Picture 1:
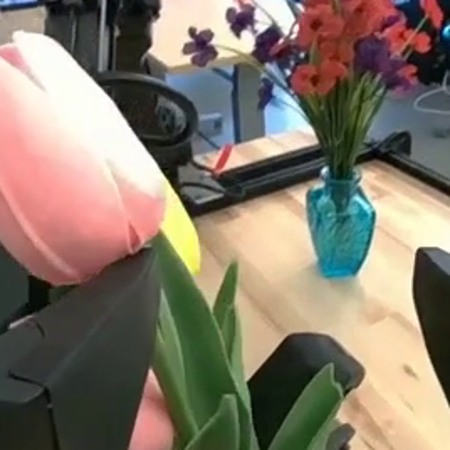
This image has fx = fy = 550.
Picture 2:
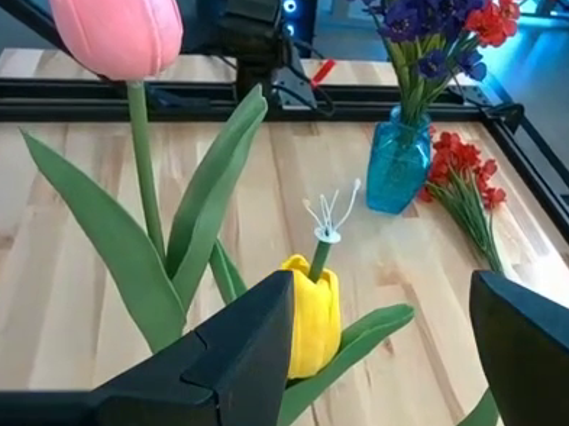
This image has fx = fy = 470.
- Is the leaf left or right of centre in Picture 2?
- left
